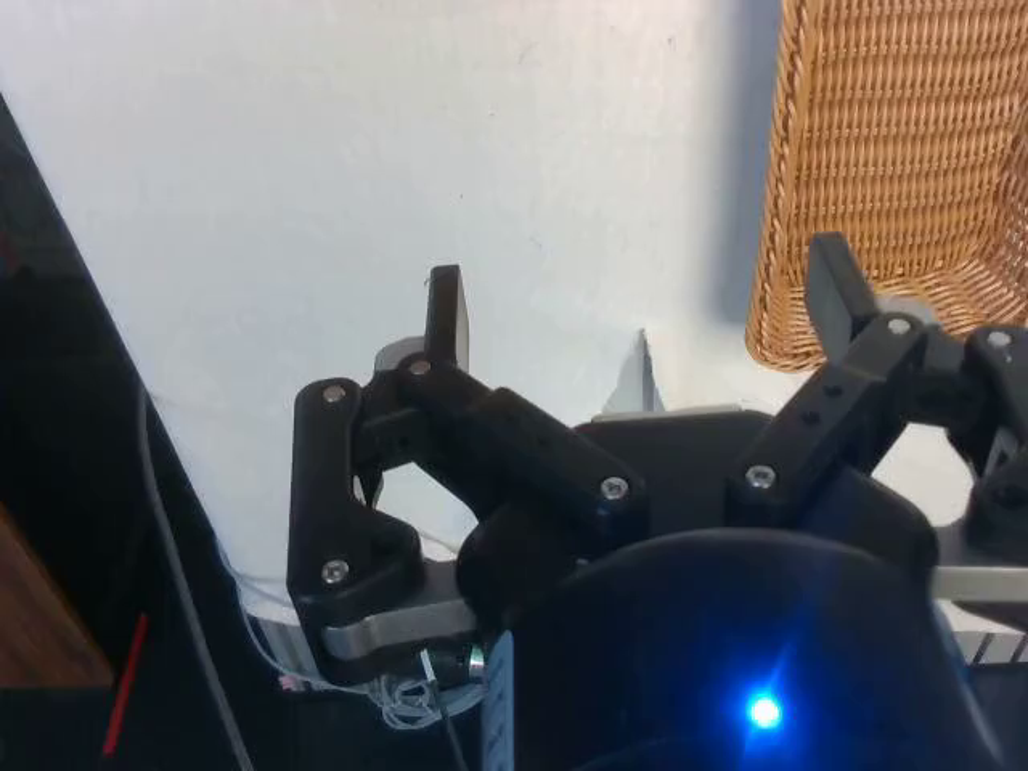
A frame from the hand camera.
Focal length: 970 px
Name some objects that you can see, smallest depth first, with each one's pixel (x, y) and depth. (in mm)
- brown wicker basket: [900, 129]; 577 mm
- brown wooden board: [42, 641]; 1184 mm
- red stick: [127, 680]; 1313 mm

